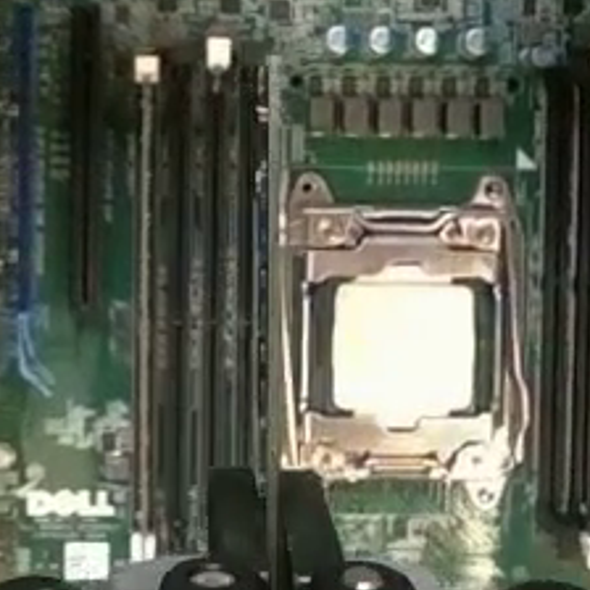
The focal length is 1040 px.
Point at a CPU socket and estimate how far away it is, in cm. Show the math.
Pixel: (401, 317)
Edge pixels: (396, 474), (399, 208)
Apparent span = √((399 - 396)² + (474 - 208)²) = 266 px
True span ≈ 8.1 cm
Distance from the camera = focal length · true span / apparent span = 1040 · 8.1 / 266 = 31.7 cm
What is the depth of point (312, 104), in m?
0.309
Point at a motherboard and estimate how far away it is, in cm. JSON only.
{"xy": [61, 190], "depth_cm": 31.4}
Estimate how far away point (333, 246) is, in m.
0.312
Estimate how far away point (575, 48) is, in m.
0.316
